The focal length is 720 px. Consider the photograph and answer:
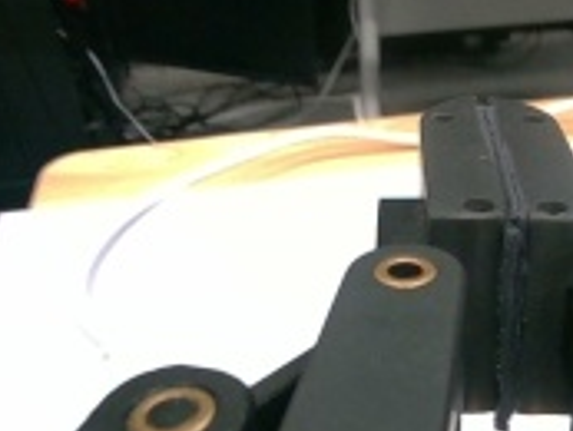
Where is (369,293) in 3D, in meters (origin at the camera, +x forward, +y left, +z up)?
(0.075, -0.009, -0.008)

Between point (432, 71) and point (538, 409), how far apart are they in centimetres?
219.2

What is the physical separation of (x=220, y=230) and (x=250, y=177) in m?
0.066

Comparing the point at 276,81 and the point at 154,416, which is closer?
the point at 154,416

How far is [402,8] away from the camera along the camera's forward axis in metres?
1.809

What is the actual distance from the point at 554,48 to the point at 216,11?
1094 mm

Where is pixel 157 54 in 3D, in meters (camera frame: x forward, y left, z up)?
(2.236, 0.369, 0.479)

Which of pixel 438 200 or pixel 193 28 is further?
pixel 193 28

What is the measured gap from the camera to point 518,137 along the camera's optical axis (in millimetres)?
107

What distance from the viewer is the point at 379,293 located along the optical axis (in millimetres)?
75

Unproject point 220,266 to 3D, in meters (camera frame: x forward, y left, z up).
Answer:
(0.370, 0.030, -0.025)

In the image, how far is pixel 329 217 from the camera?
15.63 inches

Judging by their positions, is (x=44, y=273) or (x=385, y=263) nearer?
(x=385, y=263)

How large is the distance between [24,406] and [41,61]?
128.3 centimetres

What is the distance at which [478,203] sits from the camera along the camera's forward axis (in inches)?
3.53

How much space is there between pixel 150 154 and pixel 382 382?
1.509 ft

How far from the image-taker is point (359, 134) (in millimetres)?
488

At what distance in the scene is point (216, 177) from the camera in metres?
0.452

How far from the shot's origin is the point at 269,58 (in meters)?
2.186

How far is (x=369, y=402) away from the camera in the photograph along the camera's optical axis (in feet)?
0.198

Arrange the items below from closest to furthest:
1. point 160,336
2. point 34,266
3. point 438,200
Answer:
1. point 438,200
2. point 160,336
3. point 34,266

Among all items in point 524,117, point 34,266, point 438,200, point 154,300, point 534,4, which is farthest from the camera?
point 534,4

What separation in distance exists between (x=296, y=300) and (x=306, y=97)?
1.874m
